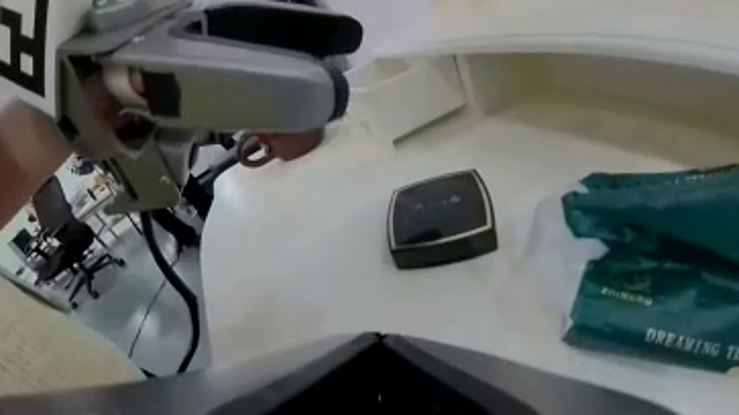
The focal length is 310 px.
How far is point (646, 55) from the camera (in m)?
0.123
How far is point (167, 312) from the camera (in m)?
1.734
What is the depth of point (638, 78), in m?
0.215
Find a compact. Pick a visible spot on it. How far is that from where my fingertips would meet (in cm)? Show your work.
Where the fingertips would meet: pixel (364, 330), depth: about 10.7 cm
Compact: pixel (442, 218), depth: about 18.2 cm
Ahead = object depth - fingertip depth = 18.2 - 10.7 = 7.5 cm
Right of the fingertips: about 4.3 cm
Down from the fingertips: about -3.4 cm
Total distance = sqrt(ahead^2 + right^2 + down^2) = sqrt(7.5^2 + 4.3^2 + (-3.4)^2) = 9.3 cm
